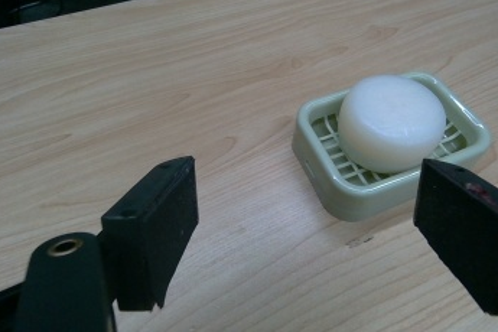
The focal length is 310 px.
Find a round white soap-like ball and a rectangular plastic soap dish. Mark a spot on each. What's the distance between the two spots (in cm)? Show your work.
Round white soap-like ball: at (391, 120), depth ≈ 19.2 cm
Rectangular plastic soap dish: at (357, 191), depth ≈ 18.6 cm
Gap in the image plane ≈ 4.8 cm
Depth gap = 19.2 - 18.6 = 0.6 cm
Straight-line distance = √(gap in the image plane² + depth gap²) = √(4.8² + 0.6²) = 4.8 cm
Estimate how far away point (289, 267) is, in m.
0.192
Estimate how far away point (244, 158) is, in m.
0.236
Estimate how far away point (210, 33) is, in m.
0.321
